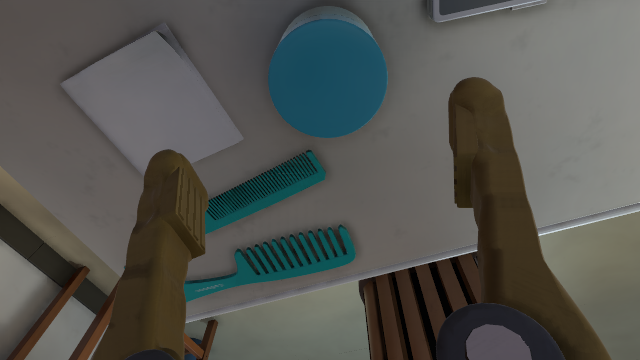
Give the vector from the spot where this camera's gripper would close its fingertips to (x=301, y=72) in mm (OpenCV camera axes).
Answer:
(-8, -39, 30)

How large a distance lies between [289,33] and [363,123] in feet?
0.191

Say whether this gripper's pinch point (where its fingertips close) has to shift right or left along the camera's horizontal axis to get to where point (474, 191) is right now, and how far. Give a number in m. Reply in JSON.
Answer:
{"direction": "right", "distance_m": 0.043}

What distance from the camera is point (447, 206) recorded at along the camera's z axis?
0.271 metres

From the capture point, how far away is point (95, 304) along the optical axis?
147.3 centimetres

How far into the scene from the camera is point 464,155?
0.092 m

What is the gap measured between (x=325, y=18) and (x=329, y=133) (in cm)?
5.7

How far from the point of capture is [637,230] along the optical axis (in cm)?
127.5

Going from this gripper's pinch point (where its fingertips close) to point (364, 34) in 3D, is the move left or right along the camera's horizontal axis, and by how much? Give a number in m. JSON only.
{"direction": "right", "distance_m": 0.022}

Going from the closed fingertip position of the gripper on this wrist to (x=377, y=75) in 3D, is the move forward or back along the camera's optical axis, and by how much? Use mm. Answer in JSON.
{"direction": "forward", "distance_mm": 30}

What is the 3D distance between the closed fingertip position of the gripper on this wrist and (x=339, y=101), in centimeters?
4.8

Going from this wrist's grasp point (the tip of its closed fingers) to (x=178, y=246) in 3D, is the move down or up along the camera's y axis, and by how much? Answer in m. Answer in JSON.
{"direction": "down", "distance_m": 0.035}

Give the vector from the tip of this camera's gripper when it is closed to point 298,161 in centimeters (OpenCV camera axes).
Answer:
(-1.4, 0.0, 11.4)

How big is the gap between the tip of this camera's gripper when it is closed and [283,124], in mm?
104

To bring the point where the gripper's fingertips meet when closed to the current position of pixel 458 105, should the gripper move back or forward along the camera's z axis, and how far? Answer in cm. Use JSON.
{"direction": "back", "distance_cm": 2.4}

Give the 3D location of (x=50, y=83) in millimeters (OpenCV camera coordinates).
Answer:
(-175, -63, 219)

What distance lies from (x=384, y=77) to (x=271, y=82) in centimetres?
5.6

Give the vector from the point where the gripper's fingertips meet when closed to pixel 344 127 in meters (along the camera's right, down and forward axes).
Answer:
(0.015, -0.014, 0.046)

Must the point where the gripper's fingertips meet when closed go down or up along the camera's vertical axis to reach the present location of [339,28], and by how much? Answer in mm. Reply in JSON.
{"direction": "up", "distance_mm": 55}

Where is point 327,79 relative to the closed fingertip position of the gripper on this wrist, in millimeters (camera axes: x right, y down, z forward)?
(5, -36, 32)
